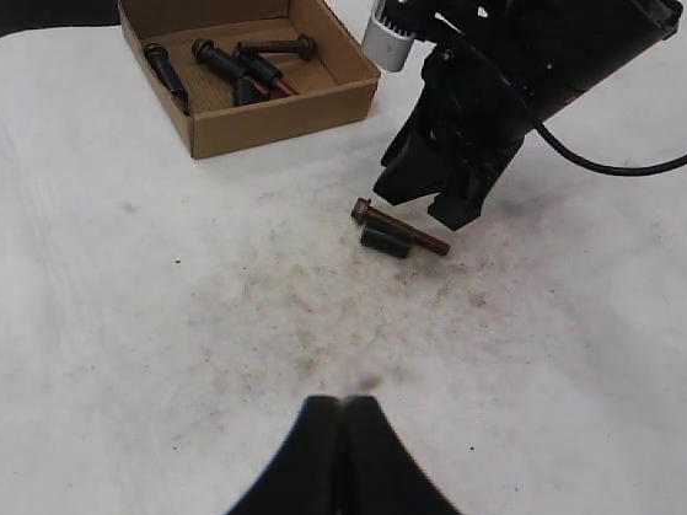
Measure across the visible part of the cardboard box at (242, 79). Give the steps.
Physical span ≈ 17.4 cm
Edges: (148, 79), (379, 79)
Apparent span = 379 - 148 = 231 px
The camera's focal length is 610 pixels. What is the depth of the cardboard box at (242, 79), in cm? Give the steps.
Distance = focal length * physical span / apparent span = 610 * 17.4 / 231 = 45.9 cm
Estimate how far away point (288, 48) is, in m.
0.511
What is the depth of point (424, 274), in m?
0.419
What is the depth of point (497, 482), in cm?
34.2
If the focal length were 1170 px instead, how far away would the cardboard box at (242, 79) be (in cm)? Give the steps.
Distance = focal length * physical span / apparent span = 1170 * 17.4 / 231 = 88.1 cm
